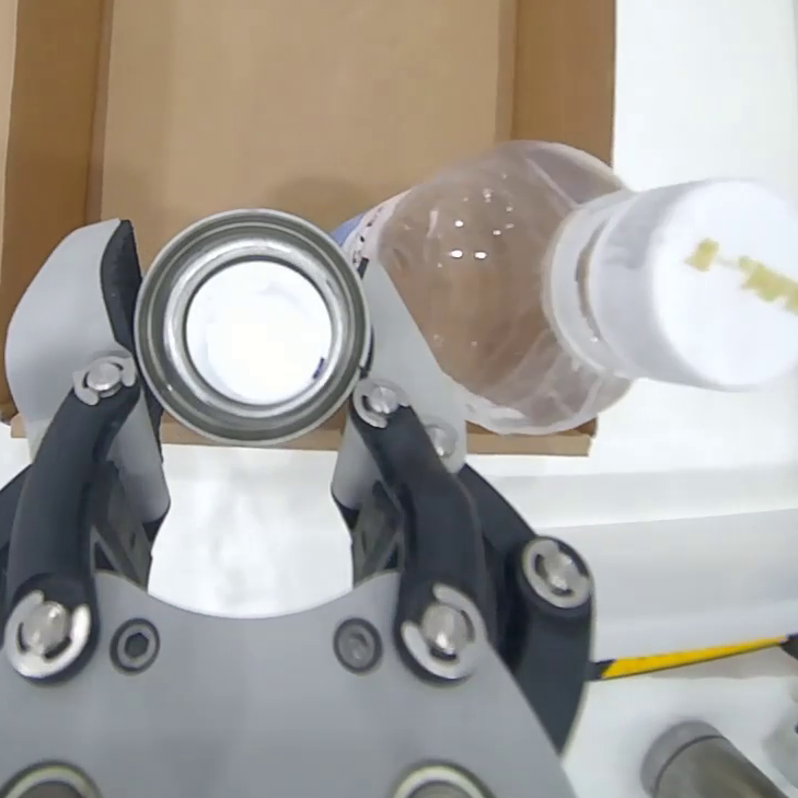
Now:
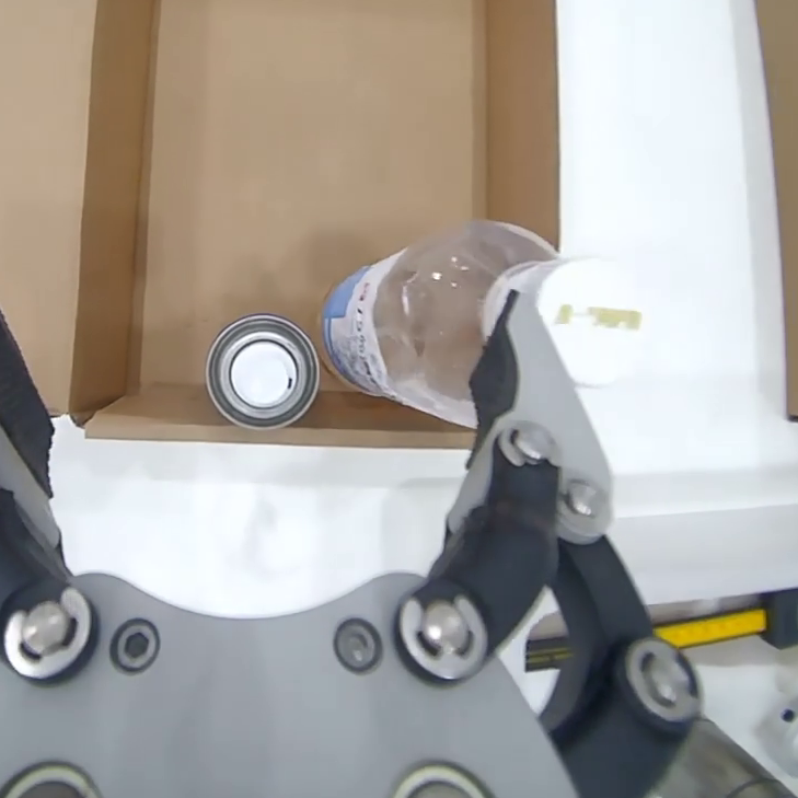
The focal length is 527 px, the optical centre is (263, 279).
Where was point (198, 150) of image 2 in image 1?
[166, 81]
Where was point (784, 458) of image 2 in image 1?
out of view
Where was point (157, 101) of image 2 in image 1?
[115, 18]
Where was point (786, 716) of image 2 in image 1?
out of view
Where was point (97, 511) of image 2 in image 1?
hidden
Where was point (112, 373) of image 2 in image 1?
hidden
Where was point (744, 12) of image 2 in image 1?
out of view
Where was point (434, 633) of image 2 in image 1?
on the gripper
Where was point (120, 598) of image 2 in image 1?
on the gripper
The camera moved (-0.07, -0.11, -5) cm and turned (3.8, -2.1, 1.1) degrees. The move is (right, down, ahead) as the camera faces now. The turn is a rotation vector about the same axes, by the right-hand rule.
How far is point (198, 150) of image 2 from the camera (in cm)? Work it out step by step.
Match in image 1: (166, 81)
Lens distortion: small
Corrected for the turn = (166, 81) rotated by (-3.8, 2.1, -1.1) degrees = (184, 123)
Parallax in y = 123 − 150 = -27 px
Pixels from centre = 123 − 279 = -156 px
Depth = (focal length × move down − pixels from centre × move ahead) / parallax = (527 × (-0.11) − (-156) × (-5)) / (-27) = (-57.97 − 780) / (-27) = -837.97 / (-27) = 31.0 cm
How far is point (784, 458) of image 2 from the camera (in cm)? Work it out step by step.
Match in image 1: out of view, so can't triangulate
Depth ≈ 29.5 cm
